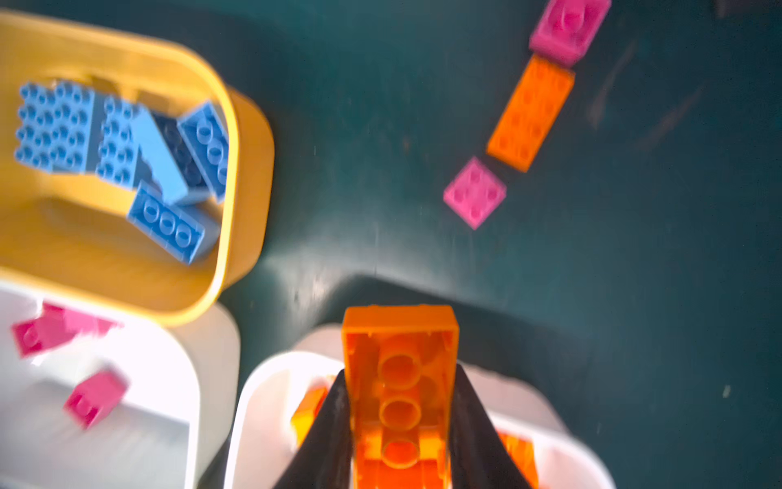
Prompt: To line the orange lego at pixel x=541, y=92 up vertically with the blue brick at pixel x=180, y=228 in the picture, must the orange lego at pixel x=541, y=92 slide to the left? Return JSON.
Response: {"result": "yes"}

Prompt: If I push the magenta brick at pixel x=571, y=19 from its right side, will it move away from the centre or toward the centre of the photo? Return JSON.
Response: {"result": "toward the centre"}

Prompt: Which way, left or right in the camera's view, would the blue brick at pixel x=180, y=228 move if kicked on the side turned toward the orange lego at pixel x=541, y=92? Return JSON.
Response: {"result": "left"}

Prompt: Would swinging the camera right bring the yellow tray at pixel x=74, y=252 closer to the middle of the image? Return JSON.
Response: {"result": "no"}

